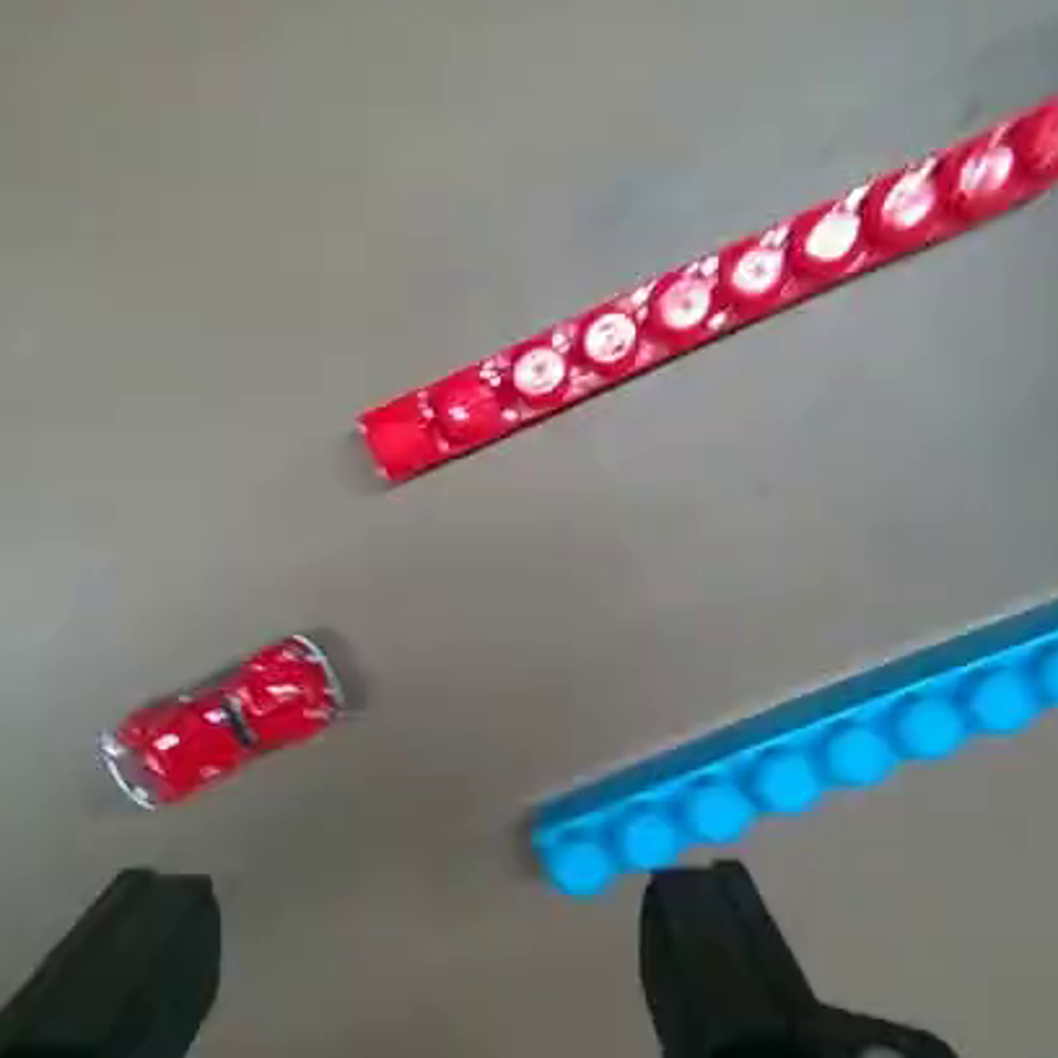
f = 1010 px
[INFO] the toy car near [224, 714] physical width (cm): 4.1
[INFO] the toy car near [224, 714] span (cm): 11.6
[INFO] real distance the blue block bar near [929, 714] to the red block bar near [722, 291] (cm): 19.4
